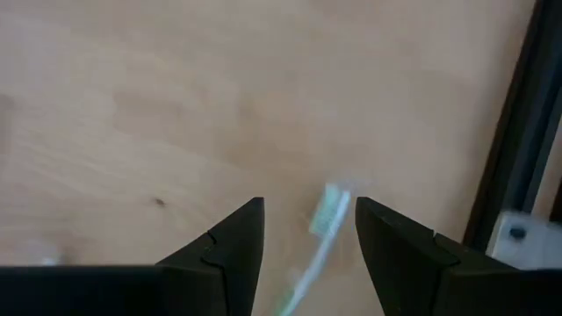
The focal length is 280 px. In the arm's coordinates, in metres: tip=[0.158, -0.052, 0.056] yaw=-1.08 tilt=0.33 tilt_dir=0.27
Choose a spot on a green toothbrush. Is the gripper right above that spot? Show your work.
Green toothbrush: at (329, 215)
Spot straight below the gripper: (291, 185)
Gap right in the image ≈ 0.024 m
Gap up in the image ≈ -0.019 m
Image right, in the arm's axes = (cos(yaw), sin(yaw)) = (cos(-1.08), sin(-1.08)) = (0.471, -0.882)
Image up, in the arm's axes = (-sin(yaw), cos(yaw)) = (0.882, 0.471)
Move = gap right * image right + gap up * image up = 0.024 * (0.471, -0.882) + (-0.019) * (0.882, 0.471) = (-0.005, -0.030) m
Goal = tip + move = (0.158, -0.052) + (-0.005, -0.030) = (0.153, -0.082) m
Length of the move = sqrt((-0.005)^2 + (-0.030)^2) = 0.030 m
Lined up (within 0.02 m)? 0.030 >= 0.02, so no
